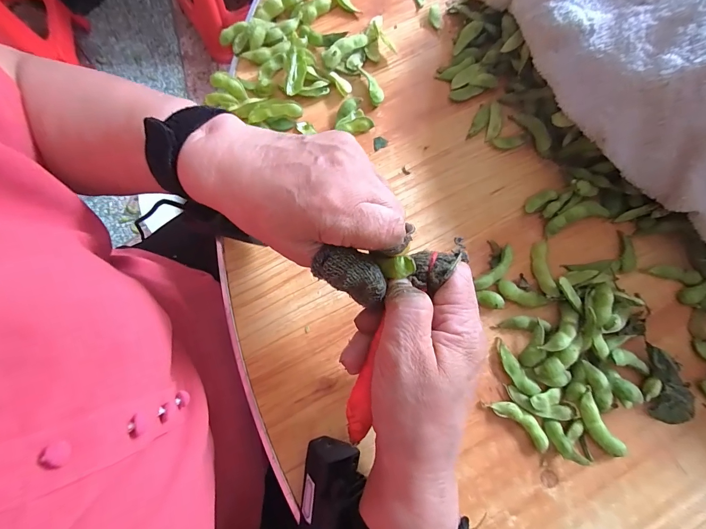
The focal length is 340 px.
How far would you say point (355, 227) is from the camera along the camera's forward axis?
179 mm

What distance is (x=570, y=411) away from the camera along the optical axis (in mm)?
256

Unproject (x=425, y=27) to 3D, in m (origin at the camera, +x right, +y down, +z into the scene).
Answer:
(0.073, -0.238, 0.340)

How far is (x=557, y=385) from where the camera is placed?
26.2cm

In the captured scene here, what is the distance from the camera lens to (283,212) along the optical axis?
181 millimetres

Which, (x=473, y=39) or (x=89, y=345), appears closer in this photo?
(x=89, y=345)

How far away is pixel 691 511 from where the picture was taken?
24.8cm

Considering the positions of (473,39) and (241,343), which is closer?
(241,343)

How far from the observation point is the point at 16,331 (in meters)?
0.14

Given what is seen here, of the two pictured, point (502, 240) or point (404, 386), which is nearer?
point (404, 386)

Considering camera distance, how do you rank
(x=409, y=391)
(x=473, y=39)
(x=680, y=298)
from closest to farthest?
(x=409, y=391), (x=680, y=298), (x=473, y=39)

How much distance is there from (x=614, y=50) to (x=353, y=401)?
29.7 cm

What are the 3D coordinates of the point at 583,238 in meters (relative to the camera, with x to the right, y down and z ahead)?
(0.201, -0.023, 0.294)

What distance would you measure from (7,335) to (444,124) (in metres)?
0.33

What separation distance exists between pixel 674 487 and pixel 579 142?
27.4cm

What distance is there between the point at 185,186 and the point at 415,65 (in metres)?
0.25

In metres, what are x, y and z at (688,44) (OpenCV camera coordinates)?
(0.213, -0.140, 0.215)

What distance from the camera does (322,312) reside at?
280mm

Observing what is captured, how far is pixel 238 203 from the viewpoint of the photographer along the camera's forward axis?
0.19m

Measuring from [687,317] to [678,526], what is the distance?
6.11 inches

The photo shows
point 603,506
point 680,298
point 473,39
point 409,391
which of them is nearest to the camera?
point 409,391

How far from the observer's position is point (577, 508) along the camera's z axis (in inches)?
9.84

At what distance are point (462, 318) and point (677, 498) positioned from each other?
0.791 ft
